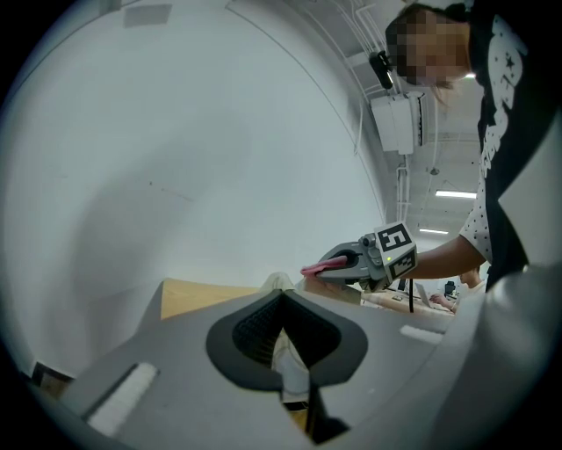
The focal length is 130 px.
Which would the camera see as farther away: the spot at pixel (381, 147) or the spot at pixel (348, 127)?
spot at pixel (381, 147)
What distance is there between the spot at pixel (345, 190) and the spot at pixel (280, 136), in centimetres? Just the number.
77.3
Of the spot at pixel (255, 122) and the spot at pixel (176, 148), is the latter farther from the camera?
no
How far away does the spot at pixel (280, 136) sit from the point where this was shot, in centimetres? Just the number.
55.2
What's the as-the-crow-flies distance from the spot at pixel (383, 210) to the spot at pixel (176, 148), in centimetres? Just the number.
371.4
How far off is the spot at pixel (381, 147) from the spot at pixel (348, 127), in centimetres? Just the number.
145.1
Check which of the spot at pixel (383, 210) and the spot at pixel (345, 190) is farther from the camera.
spot at pixel (383, 210)
